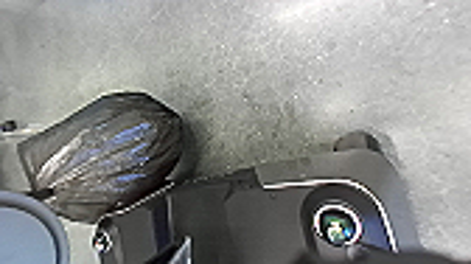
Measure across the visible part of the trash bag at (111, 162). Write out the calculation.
Physical size ≈ 22.4 cm
Edge pixels: (83, 111), (131, 199)
Size in the image = √((131 − 83)² + (199 − 111)²) = 100 px
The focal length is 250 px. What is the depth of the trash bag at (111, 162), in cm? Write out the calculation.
Distance = focal length × physical size ÷ size in the image = 250 × 22.4 ÷ 100 = 56.0 cm
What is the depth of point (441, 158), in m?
0.479
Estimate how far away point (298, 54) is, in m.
0.594
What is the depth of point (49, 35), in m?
1.140
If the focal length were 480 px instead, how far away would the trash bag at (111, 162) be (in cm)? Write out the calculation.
Distance = focal length × physical size ÷ size in the image = 480 × 22.4 ÷ 100 = 107.5 cm
